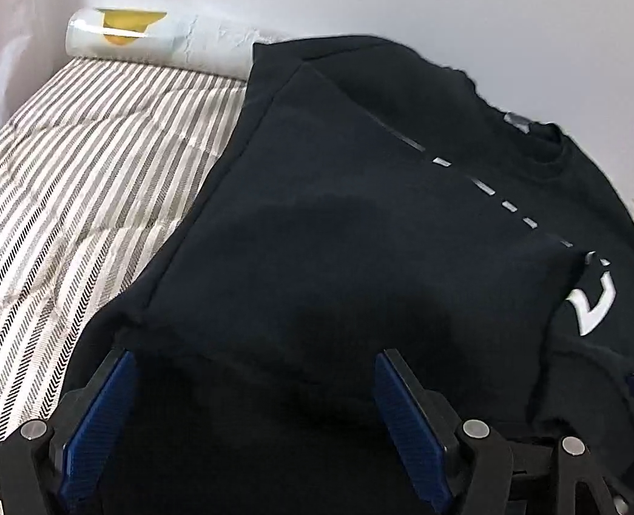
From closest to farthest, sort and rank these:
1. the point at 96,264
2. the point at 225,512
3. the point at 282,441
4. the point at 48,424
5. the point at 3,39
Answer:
1. the point at 48,424
2. the point at 225,512
3. the point at 282,441
4. the point at 96,264
5. the point at 3,39

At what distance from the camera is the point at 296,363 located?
13.6cm

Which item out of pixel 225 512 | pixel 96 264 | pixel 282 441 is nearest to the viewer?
pixel 225 512

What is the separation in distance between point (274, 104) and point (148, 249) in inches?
5.11

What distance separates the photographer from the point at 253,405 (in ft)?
0.413

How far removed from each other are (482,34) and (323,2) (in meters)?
0.168

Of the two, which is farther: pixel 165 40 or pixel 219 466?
pixel 165 40

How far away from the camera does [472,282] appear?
19.5 cm

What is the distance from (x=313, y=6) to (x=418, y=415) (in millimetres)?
338

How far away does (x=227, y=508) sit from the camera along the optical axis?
0.101 m

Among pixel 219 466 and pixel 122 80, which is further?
pixel 122 80

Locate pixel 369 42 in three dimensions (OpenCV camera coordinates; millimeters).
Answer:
(52, -184, 283)

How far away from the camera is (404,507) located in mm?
115

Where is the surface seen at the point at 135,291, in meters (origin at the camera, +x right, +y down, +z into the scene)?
(-0.067, 0.013, 0.127)

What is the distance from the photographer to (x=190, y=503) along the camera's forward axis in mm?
98

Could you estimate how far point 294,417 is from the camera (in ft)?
0.422

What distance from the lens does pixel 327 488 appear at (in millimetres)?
115

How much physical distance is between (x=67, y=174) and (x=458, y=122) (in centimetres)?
31.1

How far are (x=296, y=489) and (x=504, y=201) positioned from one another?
26.6 centimetres

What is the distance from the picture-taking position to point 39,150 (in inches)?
6.99

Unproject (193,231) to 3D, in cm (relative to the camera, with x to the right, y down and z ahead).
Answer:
(-5.2, -1.1, 15.3)

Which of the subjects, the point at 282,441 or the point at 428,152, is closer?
the point at 282,441

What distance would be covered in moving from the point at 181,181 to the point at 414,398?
0.170m
